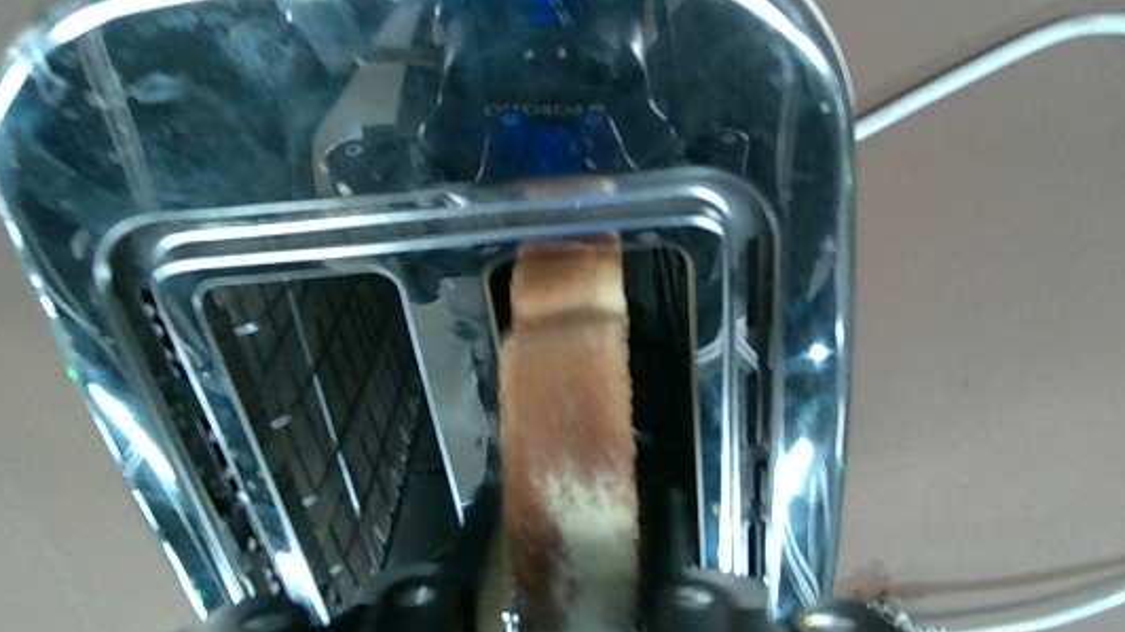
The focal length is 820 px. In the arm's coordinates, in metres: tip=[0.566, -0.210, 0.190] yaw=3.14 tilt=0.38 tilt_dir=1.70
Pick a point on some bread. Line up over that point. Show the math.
Bread: pixel (567, 444)
Going straight down, the gripper lands at: (581, 535)
Offset right in the picture ≈ 0.000 m
Offset up in the picture ≈ 0.045 m
Picture right, in the arm's axes = (cos(yaw), sin(yaw)) = (cos(3.14), sin(3.14)) = (-1.000, 0.002)
Picture up, in the arm's axes = (-sin(yaw), cos(yaw)) = (-0.002, -1.000)
Move = offset right × picture right + offset up × picture up = 0.000 × (-1.000, 0.002) + 0.045 × (-0.002, -1.000) = (0.000, -0.045) m
New position = tip + move = (0.566, -0.210) + (0.000, -0.045) = (0.566, -0.255) m
Length of the move = √(0.000² + (-0.045)²) = 0.045 m
Lined up to begin with (within 0.02 m)? 0.045 ≥ 0.02, so no
